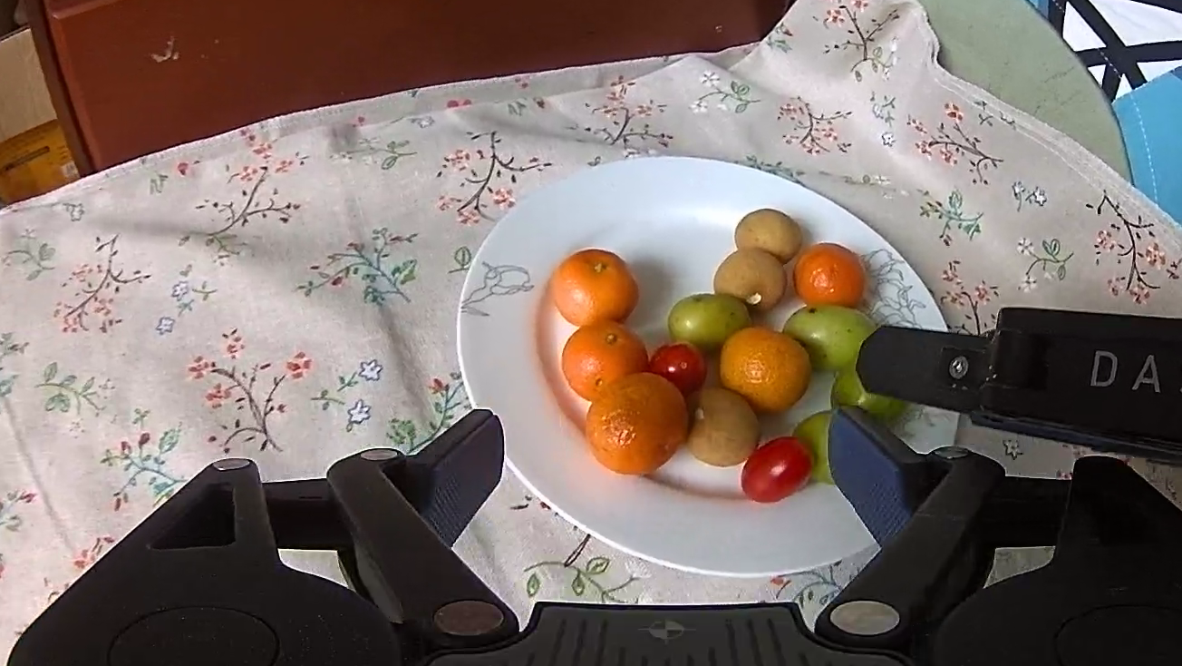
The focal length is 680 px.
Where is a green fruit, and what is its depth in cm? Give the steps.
Position in the image: (700, 320)
Edge pixels: (667, 322), (750, 322)
Size in pixels = 750 - 667 = 83 px
True size ≈ 3.1 cm
Depth = focal length * true size / size in pixels = 680 * 3.1 / 83 = 25.4 cm
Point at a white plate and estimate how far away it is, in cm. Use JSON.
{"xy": [669, 214], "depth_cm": 31.4}
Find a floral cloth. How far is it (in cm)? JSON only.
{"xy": [256, 291], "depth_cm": 24.2}
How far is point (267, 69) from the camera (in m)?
0.282
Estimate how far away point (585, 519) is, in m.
0.197
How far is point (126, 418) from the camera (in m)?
0.192
